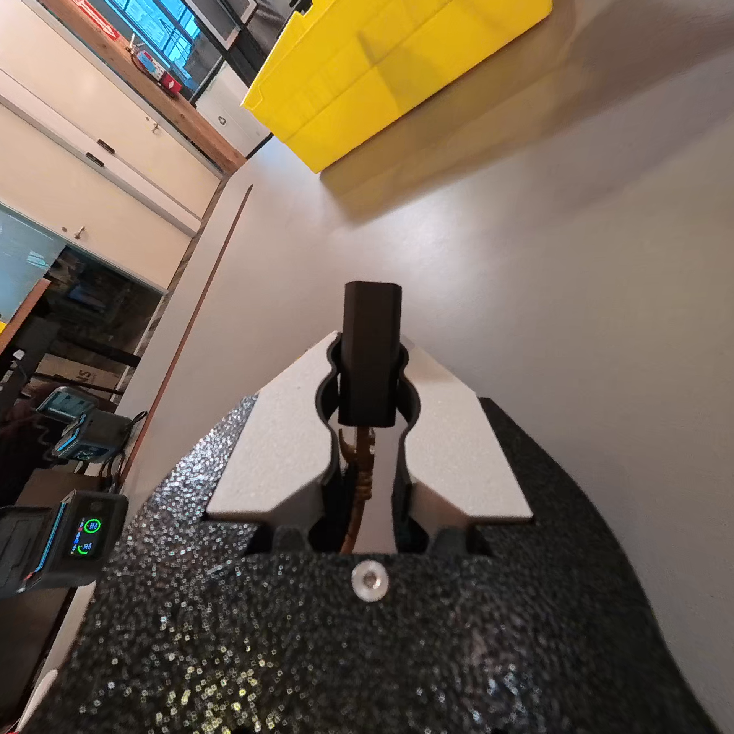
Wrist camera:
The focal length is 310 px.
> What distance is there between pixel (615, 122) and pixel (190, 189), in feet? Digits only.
17.3
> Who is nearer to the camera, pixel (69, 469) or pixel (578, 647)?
pixel (578, 647)
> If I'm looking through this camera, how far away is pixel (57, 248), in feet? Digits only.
10.0
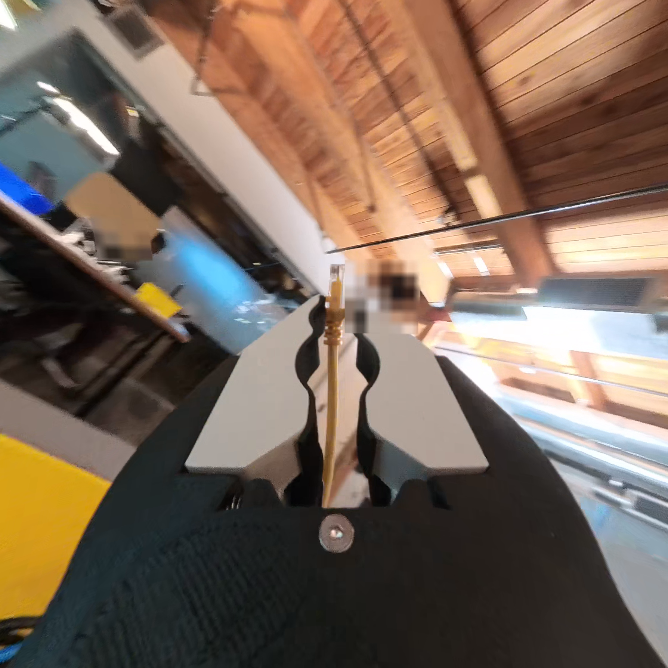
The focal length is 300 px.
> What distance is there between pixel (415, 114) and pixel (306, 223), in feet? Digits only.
6.8
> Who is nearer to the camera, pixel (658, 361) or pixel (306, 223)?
pixel (658, 361)
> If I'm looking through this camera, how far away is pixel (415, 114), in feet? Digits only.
8.3
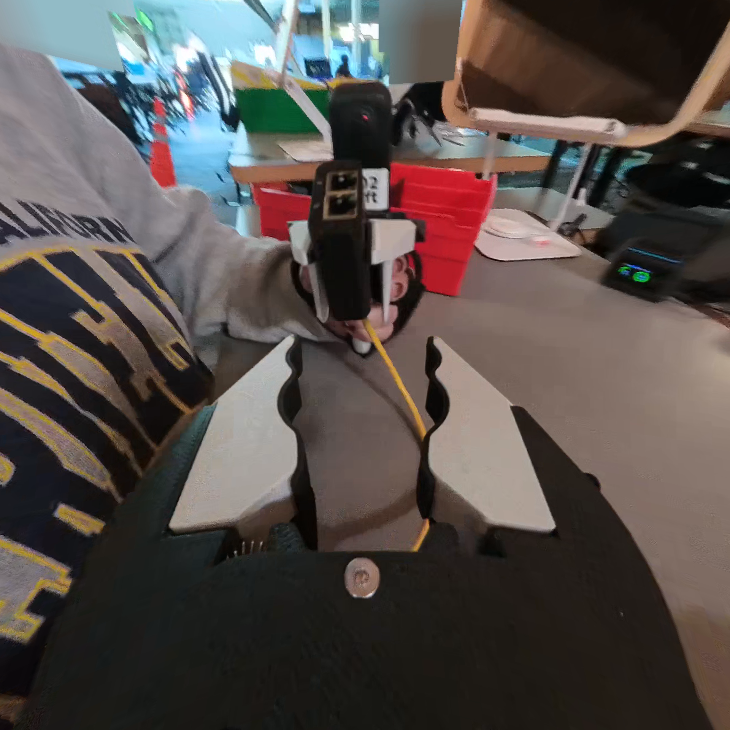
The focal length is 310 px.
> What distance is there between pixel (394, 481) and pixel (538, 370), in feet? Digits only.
0.6
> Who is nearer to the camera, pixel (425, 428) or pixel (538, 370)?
pixel (425, 428)
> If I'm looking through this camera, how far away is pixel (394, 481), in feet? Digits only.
0.7
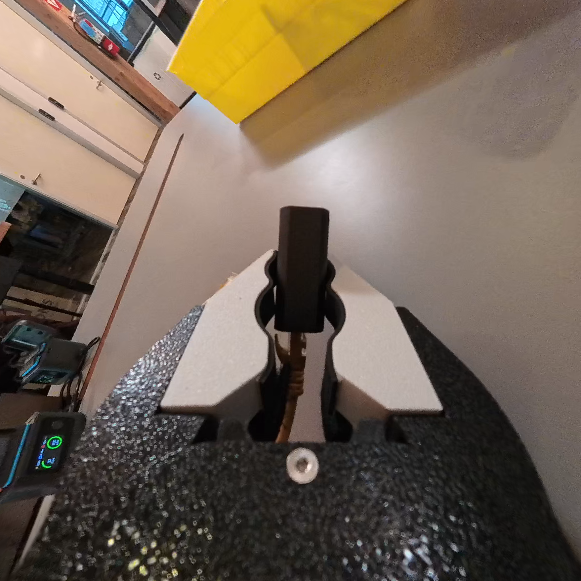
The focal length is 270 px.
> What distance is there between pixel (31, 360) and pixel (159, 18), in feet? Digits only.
6.6
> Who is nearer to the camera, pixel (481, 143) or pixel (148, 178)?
pixel (481, 143)
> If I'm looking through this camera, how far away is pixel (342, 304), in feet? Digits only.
0.3
